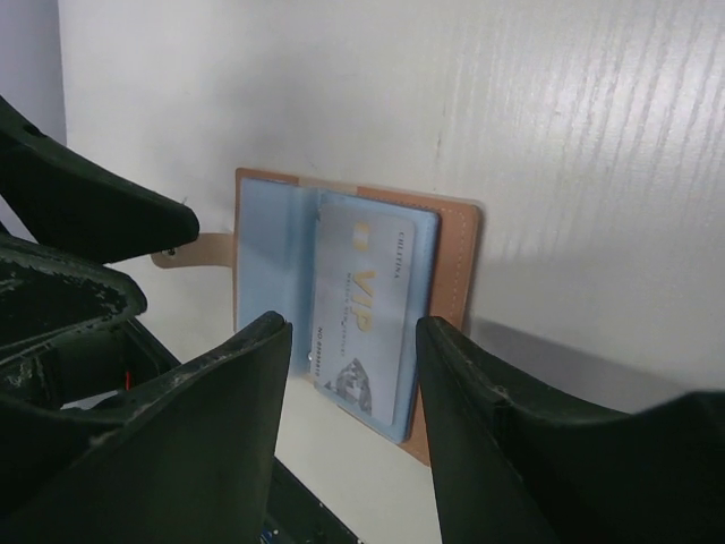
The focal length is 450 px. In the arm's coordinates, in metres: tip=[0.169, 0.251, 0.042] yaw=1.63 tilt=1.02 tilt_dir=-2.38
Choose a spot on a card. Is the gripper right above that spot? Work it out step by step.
Card: pixel (369, 300)
Going straight down, the gripper lands at: (413, 308)
Error right in the image ~ -0.023 m
Error up in the image ~ -0.001 m
Image right, in the arm's axes = (cos(yaw), sin(yaw)) = (cos(1.63), sin(1.63)) = (-0.059, 0.998)
Image up, in the arm's axes = (-sin(yaw), cos(yaw)) = (-0.998, -0.059)
Move = error right * image right + error up * image up = -0.023 * (-0.059, 0.998) + (-0.001) * (-0.998, -0.059) = (0.002, -0.023) m
Goal = tip + move = (0.169, 0.251) + (0.002, -0.023) = (0.171, 0.228) m
Distance to move = sqrt(0.002**2 + (-0.023)**2) = 0.023 m
Lined up (within 0.02 m)? 0.023 >= 0.02, so no
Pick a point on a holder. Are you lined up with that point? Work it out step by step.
Holder: pixel (265, 256)
Going straight down, the gripper lands at: (413, 308)
Error right in the image ~ -0.103 m
Error up in the image ~ 0.010 m
Image right, in the arm's axes = (cos(yaw), sin(yaw)) = (cos(1.63), sin(1.63)) = (-0.059, 0.998)
Image up, in the arm's axes = (-sin(yaw), cos(yaw)) = (-0.998, -0.059)
Move = error right * image right + error up * image up = -0.103 * (-0.059, 0.998) + 0.010 * (-0.998, -0.059) = (-0.004, -0.103) m
Goal = tip + move = (0.169, 0.251) + (-0.004, -0.103) = (0.165, 0.148) m
Distance to move = sqrt((-0.004)**2 + (-0.103)**2) = 0.103 m
Lined up (within 0.02 m)? 0.103 >= 0.02, so no
